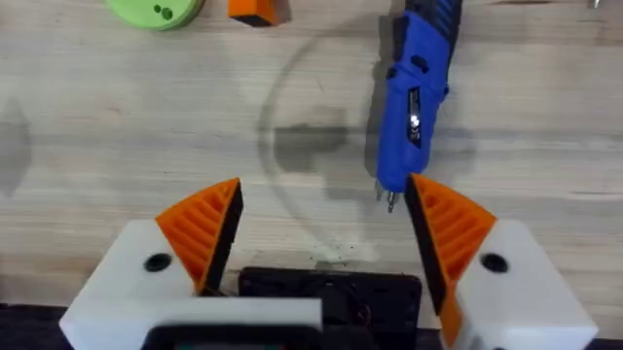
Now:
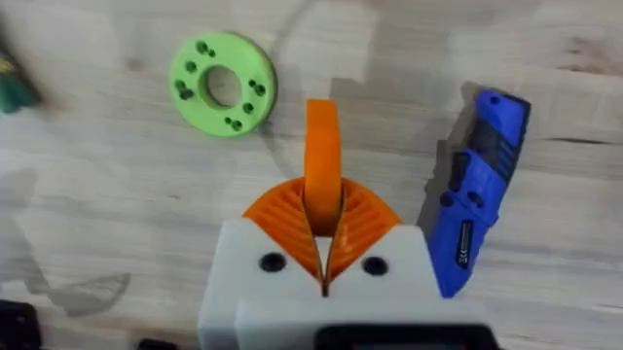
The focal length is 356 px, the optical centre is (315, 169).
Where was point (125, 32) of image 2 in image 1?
out of view
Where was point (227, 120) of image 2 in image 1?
[156, 8]
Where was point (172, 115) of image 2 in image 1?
[103, 15]
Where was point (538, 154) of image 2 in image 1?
[484, 21]
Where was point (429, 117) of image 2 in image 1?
out of view
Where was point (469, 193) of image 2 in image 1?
[412, 58]
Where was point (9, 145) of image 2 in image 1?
out of view
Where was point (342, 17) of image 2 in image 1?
out of view
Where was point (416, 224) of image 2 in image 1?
[368, 116]
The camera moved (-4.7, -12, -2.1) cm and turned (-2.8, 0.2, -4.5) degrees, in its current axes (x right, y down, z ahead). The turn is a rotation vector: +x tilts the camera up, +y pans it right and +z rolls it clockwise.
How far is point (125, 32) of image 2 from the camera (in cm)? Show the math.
Same point in image 1: out of view, so can't triangulate
Estimated depth ≈ 31.3 cm
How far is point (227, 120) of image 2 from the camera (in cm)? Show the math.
Same point in image 1: (156, 8)
Lens distortion: small
With the camera's turn undone = (156, 8) rotated by (2.8, -0.2, 4.5) degrees = (165, -26)
Disparity in y = -26 − 120 = -146 px
Pixels from centre = -26 − 169 = -195 px
Depth = (focal length × move down − pixels from centre × move ahead) ÷ disparity = (356 × (-12) − (-195) × (-2.1)) ÷ (-146) = (-4272 − 409.5) ÷ (-146) = -4681.5 ÷ (-146) = 32.1 cm
